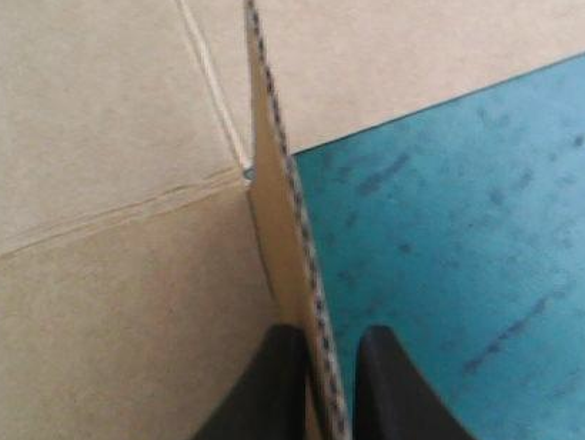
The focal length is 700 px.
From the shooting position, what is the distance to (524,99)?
0.540ft

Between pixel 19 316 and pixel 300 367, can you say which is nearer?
pixel 300 367

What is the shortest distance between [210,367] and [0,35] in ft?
0.329

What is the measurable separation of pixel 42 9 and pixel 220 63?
49 mm

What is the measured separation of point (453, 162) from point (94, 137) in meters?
0.090

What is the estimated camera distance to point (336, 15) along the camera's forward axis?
0.170m

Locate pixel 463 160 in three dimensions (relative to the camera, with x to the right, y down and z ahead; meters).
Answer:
(0.041, -0.014, 0.168)

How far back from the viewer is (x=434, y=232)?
0.557ft

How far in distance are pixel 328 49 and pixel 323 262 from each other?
0.052 meters

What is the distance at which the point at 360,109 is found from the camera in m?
0.171

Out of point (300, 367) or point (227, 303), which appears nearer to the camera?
point (300, 367)

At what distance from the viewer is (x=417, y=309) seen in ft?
0.561

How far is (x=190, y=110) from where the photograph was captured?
17.7 centimetres

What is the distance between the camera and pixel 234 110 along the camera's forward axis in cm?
17.5

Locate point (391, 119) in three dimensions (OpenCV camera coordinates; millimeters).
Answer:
(24, -25, 170)

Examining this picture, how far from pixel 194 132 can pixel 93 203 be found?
0.105 ft

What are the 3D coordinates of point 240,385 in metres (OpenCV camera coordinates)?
(-0.007, 0.023, 0.098)

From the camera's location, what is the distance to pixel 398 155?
0.170 metres

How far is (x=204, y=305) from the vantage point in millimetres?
179

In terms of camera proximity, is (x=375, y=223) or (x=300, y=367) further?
(x=375, y=223)

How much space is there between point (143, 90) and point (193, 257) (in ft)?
0.144
